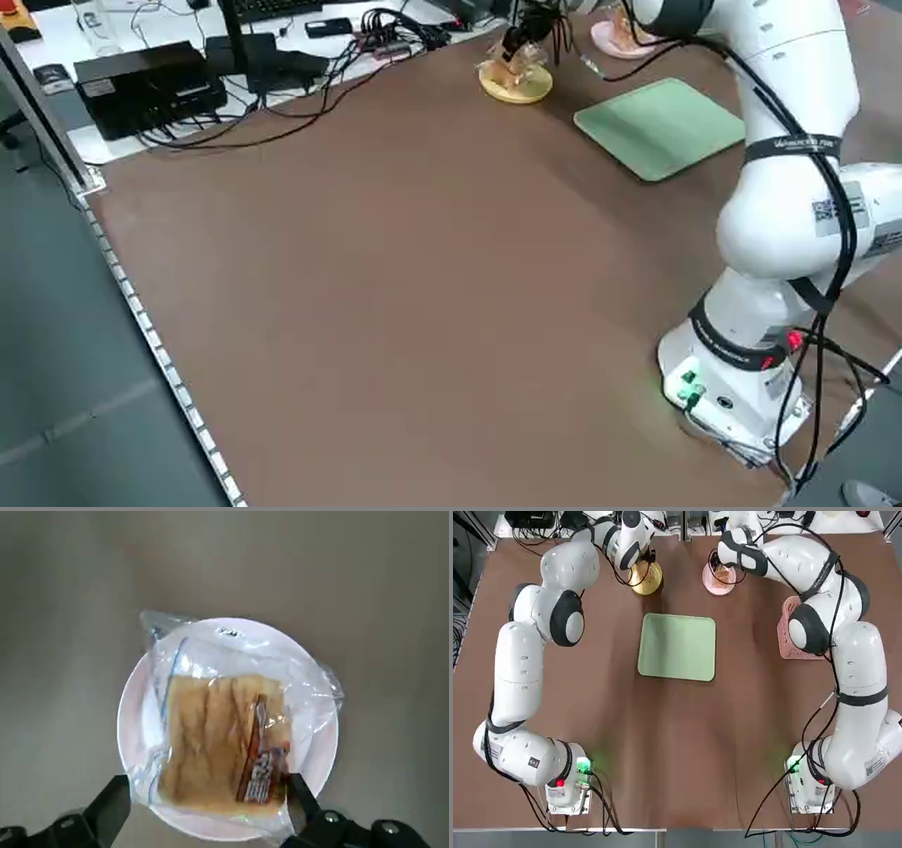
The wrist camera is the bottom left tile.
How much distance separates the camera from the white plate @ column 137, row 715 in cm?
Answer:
~24.3 cm
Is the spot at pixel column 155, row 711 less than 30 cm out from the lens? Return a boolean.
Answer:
True
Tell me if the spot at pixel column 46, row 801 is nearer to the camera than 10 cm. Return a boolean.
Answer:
False
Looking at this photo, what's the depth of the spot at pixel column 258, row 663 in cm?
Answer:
~23.9 cm
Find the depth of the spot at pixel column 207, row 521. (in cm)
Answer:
~25.6 cm
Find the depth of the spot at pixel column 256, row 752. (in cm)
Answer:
~16.2 cm
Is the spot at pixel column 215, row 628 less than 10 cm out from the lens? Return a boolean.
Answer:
False
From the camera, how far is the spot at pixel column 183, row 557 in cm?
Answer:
~25.5 cm
